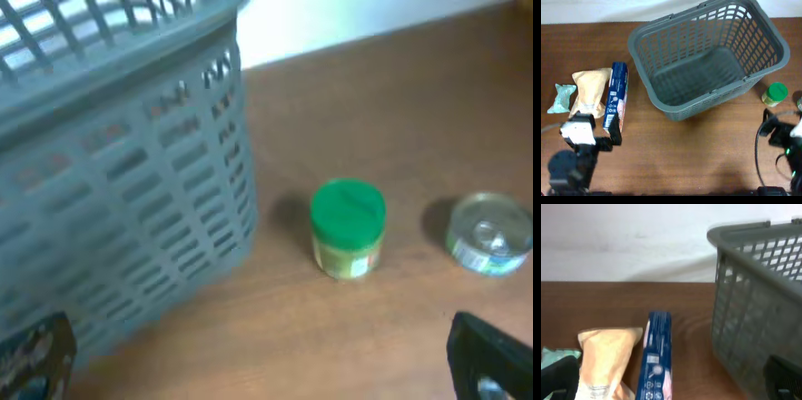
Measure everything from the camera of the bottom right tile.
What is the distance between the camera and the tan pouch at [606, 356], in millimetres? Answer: Close to 389 millimetres.
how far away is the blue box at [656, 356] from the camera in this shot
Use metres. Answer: I'd estimate 0.338 metres.
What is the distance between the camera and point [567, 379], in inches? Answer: The camera is 3.2 inches from point [567, 379].
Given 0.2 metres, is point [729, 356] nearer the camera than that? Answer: no
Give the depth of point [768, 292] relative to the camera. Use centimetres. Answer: 20.3 centimetres from the camera.
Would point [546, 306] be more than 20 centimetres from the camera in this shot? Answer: yes
